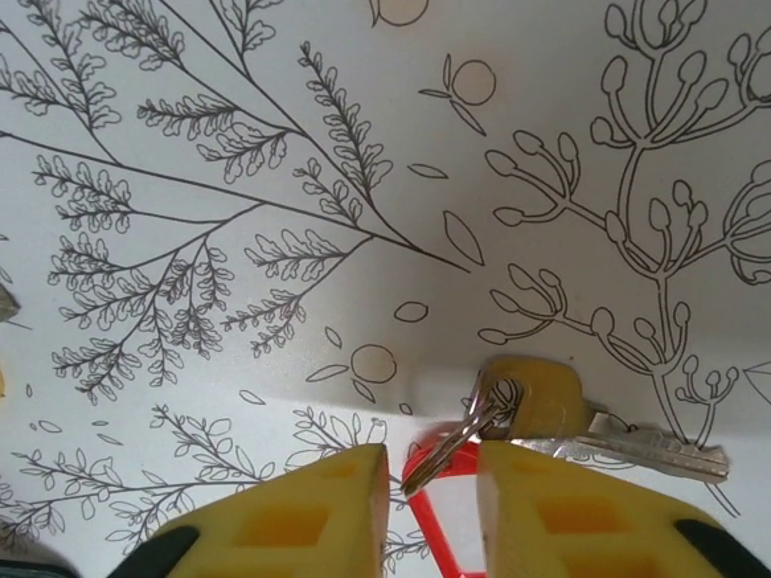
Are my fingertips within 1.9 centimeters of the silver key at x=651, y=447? no
